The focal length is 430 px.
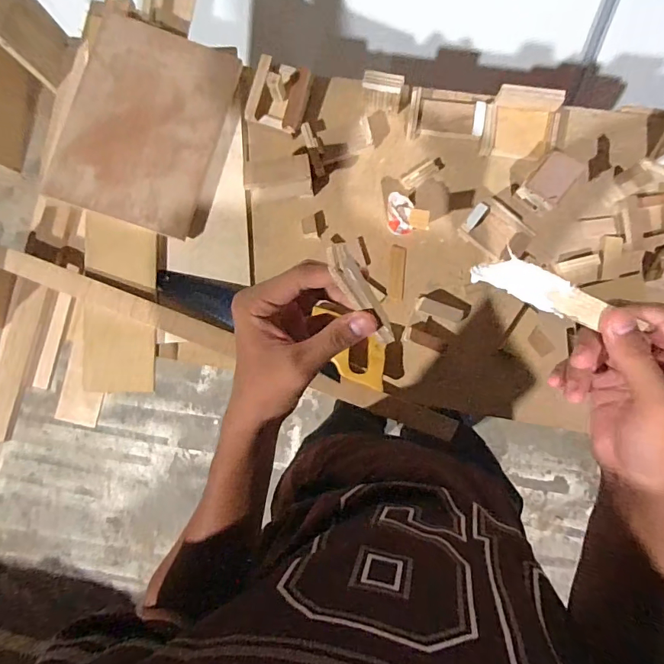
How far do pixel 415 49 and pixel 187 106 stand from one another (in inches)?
28.43

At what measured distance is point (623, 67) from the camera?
110.3cm

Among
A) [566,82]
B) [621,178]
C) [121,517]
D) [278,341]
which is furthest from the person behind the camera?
[121,517]

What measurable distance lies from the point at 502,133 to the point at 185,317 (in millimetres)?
596

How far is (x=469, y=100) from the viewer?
27.88 inches

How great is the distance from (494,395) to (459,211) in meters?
0.309

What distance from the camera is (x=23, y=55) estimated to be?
0.678 meters

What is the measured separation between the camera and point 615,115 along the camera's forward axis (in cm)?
70.0

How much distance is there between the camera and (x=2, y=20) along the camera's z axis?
62.9 cm

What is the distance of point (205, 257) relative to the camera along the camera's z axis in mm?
736

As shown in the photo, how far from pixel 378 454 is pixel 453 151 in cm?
50.4

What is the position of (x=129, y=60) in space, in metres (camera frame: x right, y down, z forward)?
(-0.323, -0.432, 0.691)

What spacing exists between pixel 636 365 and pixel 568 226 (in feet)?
1.730

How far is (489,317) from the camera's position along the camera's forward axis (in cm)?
70.5

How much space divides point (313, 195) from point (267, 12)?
68.9cm

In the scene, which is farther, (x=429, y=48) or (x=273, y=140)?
(x=429, y=48)

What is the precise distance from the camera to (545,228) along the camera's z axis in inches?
27.87

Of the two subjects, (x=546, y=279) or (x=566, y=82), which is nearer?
(x=546, y=279)

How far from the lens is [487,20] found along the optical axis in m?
1.076

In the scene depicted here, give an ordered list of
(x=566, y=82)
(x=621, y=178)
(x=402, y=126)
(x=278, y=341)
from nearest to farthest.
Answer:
(x=278, y=341) → (x=621, y=178) → (x=402, y=126) → (x=566, y=82)

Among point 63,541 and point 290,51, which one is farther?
point 63,541

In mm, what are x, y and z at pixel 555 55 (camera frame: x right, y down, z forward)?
(552, -685, 1074)

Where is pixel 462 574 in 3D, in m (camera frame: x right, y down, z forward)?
(0.104, 0.193, 0.345)
